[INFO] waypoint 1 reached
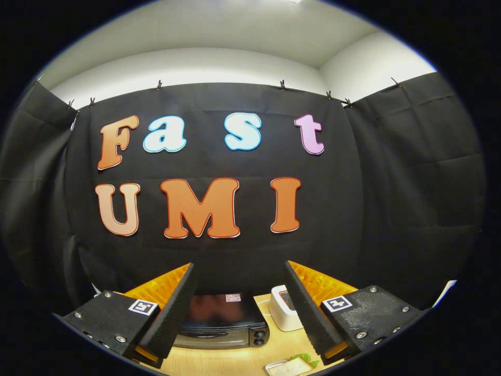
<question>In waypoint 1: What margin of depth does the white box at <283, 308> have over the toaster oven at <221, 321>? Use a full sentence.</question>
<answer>From the viewpoint, the white box at <283, 308> is farther than the toaster oven at <221, 321> by approximately 3.7 inches.</answer>
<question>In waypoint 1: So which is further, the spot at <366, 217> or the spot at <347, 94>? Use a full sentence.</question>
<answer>When the spot at <366, 217> and the spot at <347, 94> are compared by camera distance, the farther is the spot at <347, 94>.</answer>
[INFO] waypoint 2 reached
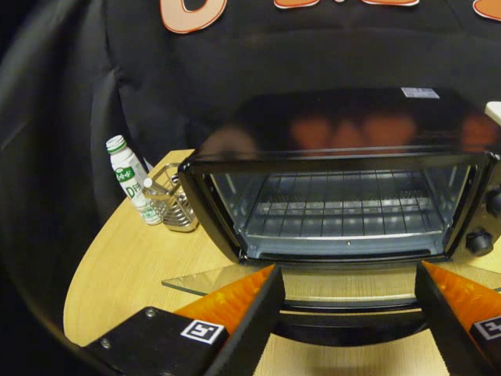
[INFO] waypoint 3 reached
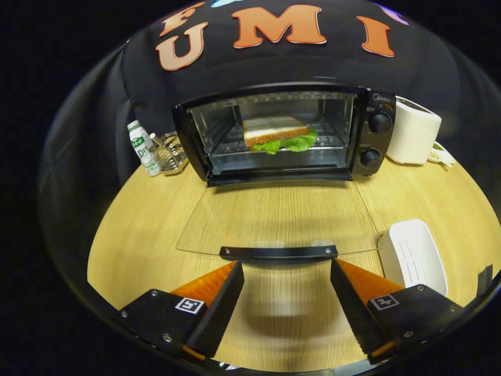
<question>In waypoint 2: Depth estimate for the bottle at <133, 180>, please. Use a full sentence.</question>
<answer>From the lens, the bottle at <133, 180> is about 16.1 inches away.</answer>
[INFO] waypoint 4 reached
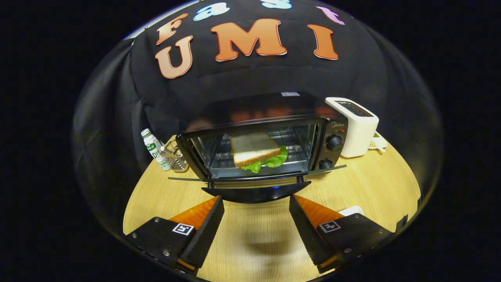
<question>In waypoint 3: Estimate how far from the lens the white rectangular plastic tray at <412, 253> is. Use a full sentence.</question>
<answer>The white rectangular plastic tray at <412, 253> lies at roughly 4.3 inches from the camera.</answer>
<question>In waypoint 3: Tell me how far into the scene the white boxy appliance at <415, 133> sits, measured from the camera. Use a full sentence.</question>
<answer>The white boxy appliance at <415, 133> is at a depth of 8.1 inches.</answer>
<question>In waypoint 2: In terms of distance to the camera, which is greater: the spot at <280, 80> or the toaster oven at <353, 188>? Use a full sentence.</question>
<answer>Comparing the toaster oven at <353, 188> and the spot at <280, 80>, the more distant object is the spot at <280, 80>.</answer>
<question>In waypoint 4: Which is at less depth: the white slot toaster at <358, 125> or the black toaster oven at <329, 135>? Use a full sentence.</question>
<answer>Of the black toaster oven at <329, 135> and the white slot toaster at <358, 125>, the one nearer the lens is the black toaster oven.</answer>
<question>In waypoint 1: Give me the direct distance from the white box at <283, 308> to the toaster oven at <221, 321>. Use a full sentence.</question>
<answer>The white box at <283, 308> and the toaster oven at <221, 321> sit about 8.2 inches from each other.</answer>
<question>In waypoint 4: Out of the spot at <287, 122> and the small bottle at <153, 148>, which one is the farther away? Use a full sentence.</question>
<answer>Comparing the small bottle at <153, 148> and the spot at <287, 122>, the more distant object is the small bottle at <153, 148>.</answer>
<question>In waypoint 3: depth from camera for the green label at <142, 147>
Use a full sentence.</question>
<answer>The depth of the green label at <142, 147> is 14.6 inches.</answer>
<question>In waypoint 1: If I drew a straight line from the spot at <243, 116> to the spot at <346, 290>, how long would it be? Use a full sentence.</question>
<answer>The distance of the spot at <243, 116> from the spot at <346, 290> is about 37.4 inches.</answer>
